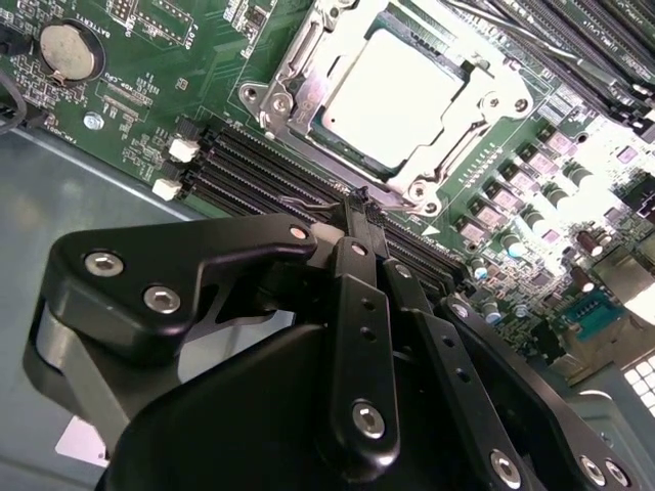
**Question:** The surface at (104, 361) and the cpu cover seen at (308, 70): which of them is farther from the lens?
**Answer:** the cpu cover seen at (308, 70)

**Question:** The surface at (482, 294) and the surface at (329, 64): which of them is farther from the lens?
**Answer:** the surface at (482, 294)

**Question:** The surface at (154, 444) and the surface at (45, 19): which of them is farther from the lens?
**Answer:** the surface at (45, 19)

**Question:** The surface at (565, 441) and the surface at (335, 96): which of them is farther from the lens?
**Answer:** the surface at (335, 96)

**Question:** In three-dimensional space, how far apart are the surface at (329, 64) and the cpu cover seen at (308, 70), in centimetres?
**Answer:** 0.8cm

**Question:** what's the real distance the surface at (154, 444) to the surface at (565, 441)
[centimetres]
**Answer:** 7.8cm

